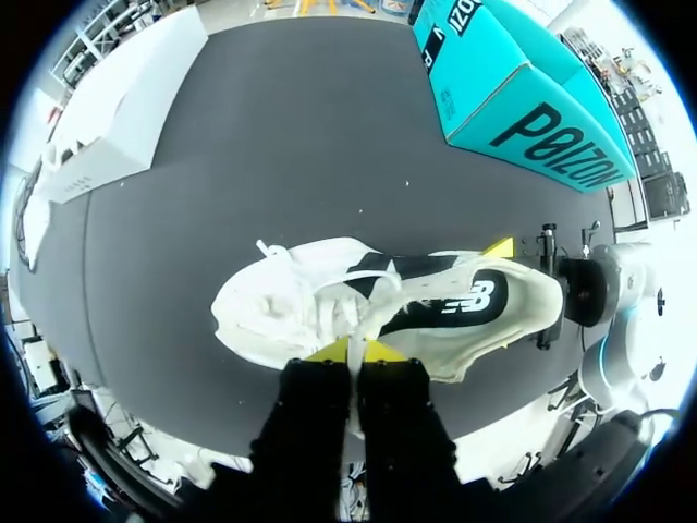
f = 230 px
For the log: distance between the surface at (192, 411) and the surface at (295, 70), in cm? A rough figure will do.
47 centimeters
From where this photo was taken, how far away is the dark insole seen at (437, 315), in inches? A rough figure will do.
8 inches
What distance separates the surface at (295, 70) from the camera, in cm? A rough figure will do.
23 centimeters
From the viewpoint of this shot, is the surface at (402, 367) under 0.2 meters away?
yes
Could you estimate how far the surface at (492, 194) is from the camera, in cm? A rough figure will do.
25 centimeters
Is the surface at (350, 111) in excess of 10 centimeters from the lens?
yes
